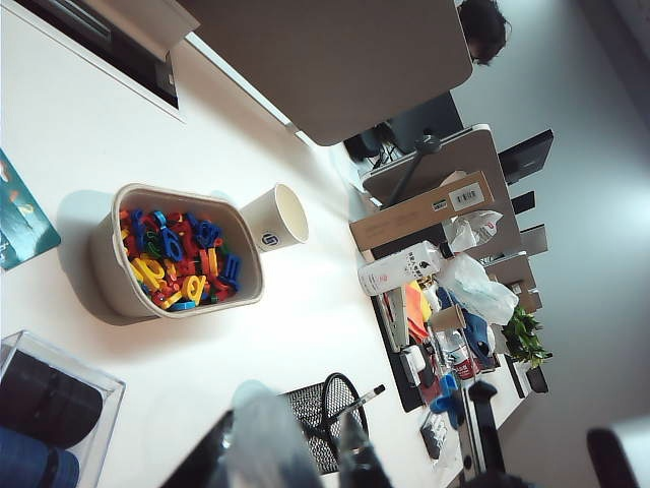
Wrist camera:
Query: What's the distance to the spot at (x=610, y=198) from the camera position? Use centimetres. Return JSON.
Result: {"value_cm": 373}
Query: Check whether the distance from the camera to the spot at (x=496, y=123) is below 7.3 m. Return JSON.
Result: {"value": true}
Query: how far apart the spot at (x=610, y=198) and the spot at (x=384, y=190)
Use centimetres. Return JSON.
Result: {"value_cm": 332}
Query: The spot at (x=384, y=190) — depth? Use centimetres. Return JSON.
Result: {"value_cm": 116}
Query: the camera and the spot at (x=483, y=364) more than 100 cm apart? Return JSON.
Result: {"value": true}
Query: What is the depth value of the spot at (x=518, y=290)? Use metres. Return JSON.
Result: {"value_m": 3.01}
